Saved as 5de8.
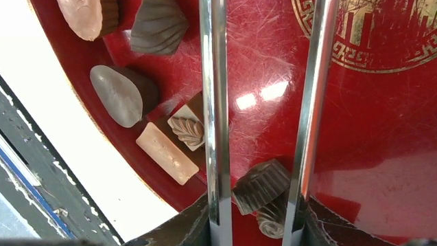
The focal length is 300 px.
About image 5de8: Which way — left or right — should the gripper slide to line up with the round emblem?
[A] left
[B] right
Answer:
B
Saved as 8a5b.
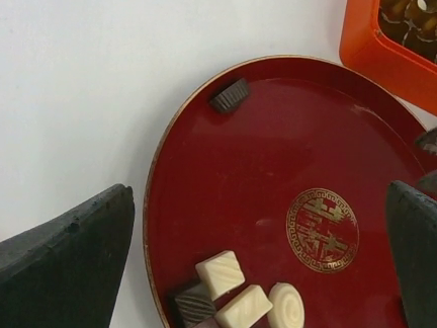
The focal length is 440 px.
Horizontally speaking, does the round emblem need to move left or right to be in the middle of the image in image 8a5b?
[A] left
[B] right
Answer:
A
